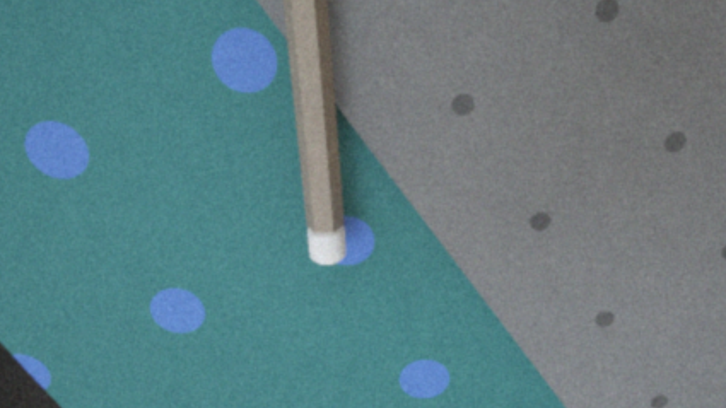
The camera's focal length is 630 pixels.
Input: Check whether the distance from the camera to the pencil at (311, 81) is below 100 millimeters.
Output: Nope
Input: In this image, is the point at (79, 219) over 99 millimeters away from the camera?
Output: Yep
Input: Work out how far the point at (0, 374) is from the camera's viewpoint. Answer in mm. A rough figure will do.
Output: 1154 millimeters
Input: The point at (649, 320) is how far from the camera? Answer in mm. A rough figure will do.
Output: 168 millimeters
